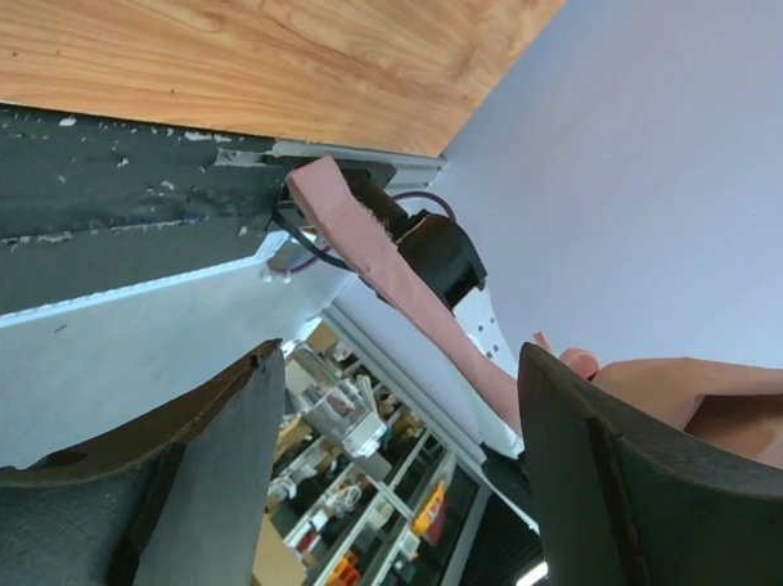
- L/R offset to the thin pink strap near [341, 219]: Left 4.6 cm
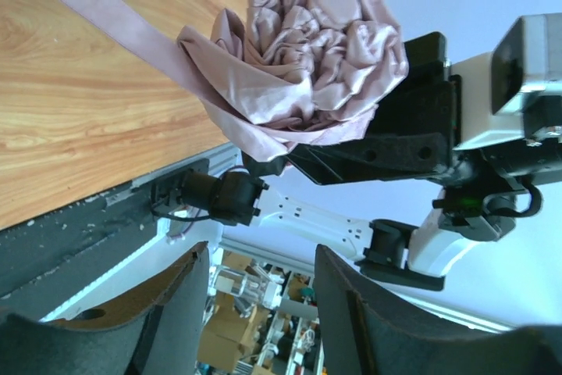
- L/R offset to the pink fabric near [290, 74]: Right 1.8 cm
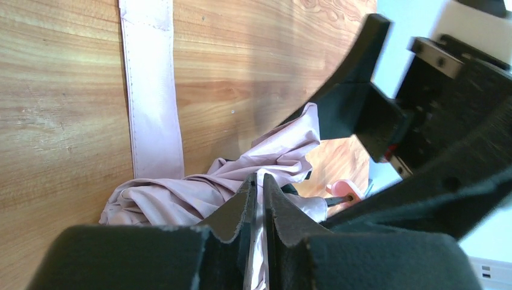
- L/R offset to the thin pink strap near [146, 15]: Left 5.6 cm
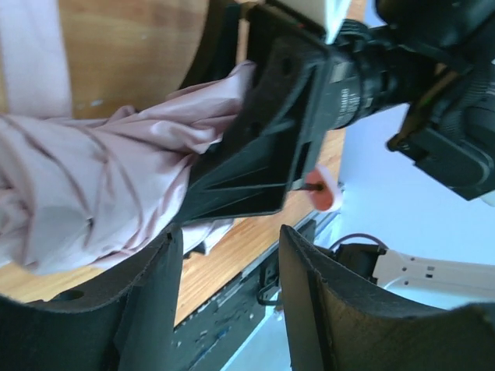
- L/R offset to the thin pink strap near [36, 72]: Left 9.6 cm
